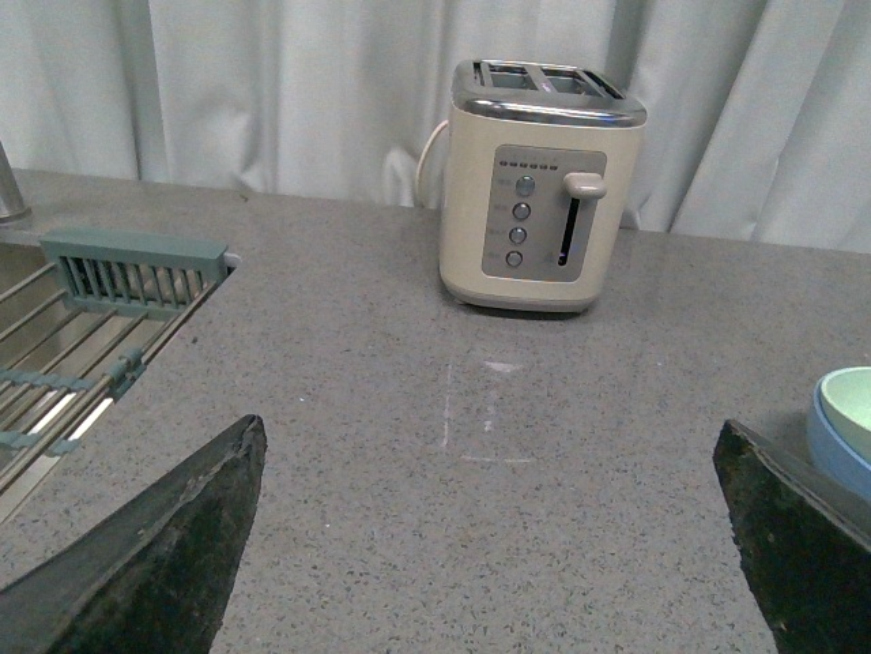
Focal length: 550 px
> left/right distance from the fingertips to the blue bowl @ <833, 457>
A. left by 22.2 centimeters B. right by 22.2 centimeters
B
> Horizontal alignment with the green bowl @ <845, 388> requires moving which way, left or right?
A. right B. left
A
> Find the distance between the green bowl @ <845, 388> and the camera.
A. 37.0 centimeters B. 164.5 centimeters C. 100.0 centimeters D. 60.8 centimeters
A
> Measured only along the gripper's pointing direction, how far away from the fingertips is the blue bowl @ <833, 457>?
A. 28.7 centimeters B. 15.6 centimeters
B
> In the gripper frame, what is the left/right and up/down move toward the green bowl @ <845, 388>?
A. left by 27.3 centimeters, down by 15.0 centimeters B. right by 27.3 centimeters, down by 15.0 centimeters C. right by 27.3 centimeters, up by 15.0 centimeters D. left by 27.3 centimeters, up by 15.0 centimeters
B
